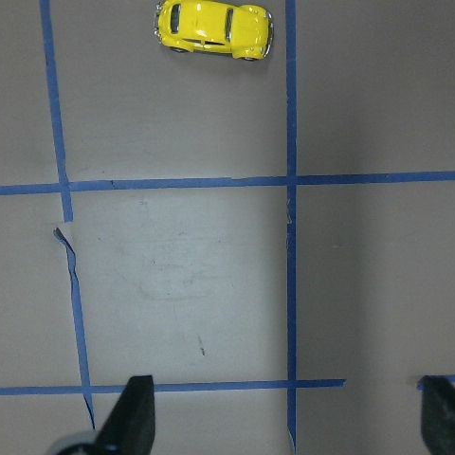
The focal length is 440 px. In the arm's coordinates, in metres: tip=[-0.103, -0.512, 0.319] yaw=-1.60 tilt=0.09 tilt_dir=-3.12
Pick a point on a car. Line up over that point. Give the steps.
Car: at (188, 26)
Spot straight below the gripper: (260, 224)
Offset right in the image: about -0.068 m
Offset up in the image: about 0.195 m
Image right, in the arm's axes = (cos(yaw), sin(yaw)) = (cos(-1.60), sin(-1.60)) = (-0.029, -1.000)
Image up, in the arm's axes = (-sin(yaw), cos(yaw)) = (1.000, -0.029)
Move = offset right * image right + offset up * image up = -0.068 * (-0.029, -1.000) + 0.195 * (1.000, -0.029) = (0.197, 0.062) m
Target = tip + move = (-0.103, -0.512) + (0.197, 0.062) = (0.094, -0.450) m
Distance to move = sqrt(0.197^2 + 0.062^2) = 0.207 m
Already lined up (within 0.02 m)? 0.207 >= 0.02, so no
